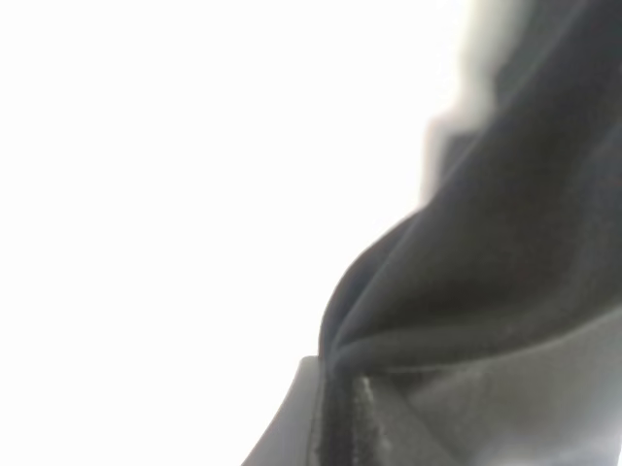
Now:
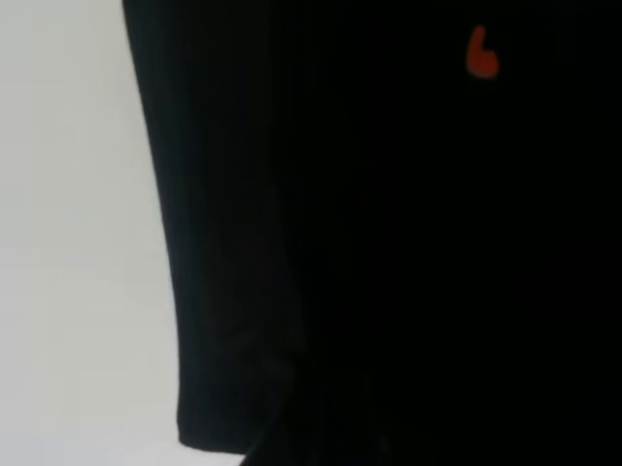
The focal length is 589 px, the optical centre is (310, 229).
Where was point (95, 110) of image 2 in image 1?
out of view
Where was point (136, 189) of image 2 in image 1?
out of view
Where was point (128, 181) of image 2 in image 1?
out of view
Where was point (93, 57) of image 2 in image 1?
out of view
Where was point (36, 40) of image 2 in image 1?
out of view
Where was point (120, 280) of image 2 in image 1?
out of view
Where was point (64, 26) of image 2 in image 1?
out of view
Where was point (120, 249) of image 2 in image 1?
out of view
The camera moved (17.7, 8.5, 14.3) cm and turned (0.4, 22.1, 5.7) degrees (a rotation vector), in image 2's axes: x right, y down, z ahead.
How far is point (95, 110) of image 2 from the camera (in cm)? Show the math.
In image 1: out of view, so can't triangulate
Depth by eye: about 15.8 cm
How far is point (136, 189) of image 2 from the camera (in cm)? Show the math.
In image 1: out of view, so can't triangulate
Depth by eye: about 16.2 cm
